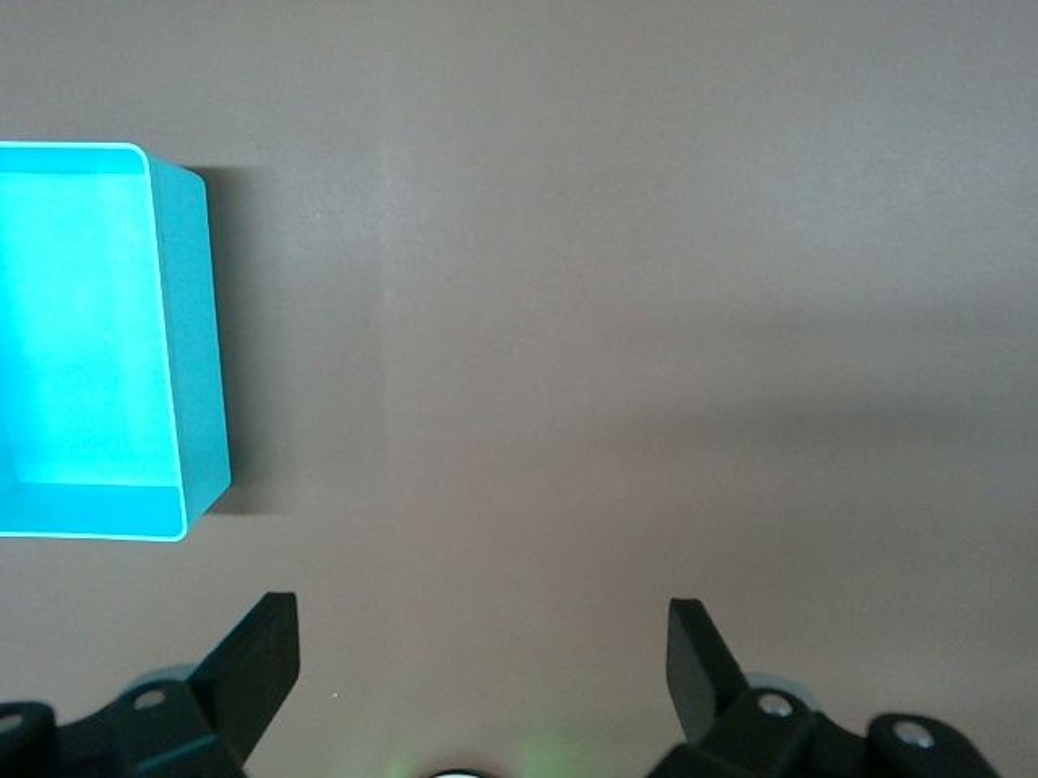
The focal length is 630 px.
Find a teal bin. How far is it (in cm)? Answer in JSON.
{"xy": [114, 428], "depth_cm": 61.8}
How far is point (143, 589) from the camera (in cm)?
65.4
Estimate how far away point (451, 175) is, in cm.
55.9
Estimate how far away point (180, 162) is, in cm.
56.3
